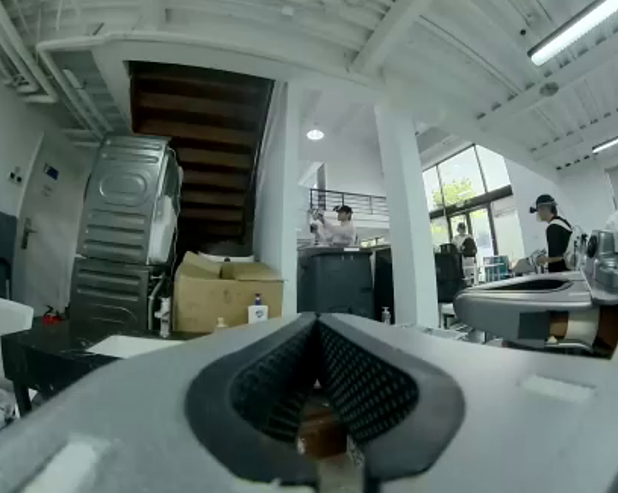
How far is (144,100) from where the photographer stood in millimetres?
1543

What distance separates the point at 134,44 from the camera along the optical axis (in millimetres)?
994

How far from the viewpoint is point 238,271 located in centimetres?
133.4

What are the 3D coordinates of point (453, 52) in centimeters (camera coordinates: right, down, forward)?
(128.7, -163.4, 133.5)

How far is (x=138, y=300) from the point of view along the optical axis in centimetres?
116.1

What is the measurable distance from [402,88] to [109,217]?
251.3 centimetres

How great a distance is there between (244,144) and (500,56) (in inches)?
104.14

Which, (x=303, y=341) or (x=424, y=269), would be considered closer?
(x=303, y=341)

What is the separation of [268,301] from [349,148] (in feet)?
12.75

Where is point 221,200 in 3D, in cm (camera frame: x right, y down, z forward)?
(-105.3, -53.6, 261.1)

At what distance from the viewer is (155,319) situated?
1.19 metres

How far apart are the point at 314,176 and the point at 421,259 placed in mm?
2987

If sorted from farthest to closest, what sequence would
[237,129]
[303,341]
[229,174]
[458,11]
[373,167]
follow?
[373,167] → [229,174] → [237,129] → [458,11] → [303,341]

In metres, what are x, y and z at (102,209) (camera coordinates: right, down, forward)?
(-1.262, -0.174, 1.105)

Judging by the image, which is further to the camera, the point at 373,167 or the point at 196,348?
the point at 373,167

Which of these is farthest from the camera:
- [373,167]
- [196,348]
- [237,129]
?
[373,167]

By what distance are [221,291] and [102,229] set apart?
2.855ft

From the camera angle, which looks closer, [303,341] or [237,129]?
[303,341]

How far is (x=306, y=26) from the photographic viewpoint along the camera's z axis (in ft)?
4.02

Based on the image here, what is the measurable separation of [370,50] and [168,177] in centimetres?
182.5

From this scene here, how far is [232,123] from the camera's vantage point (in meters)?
1.95

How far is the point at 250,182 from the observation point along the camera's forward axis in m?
2.49

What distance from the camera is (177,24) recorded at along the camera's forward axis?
1.03 meters
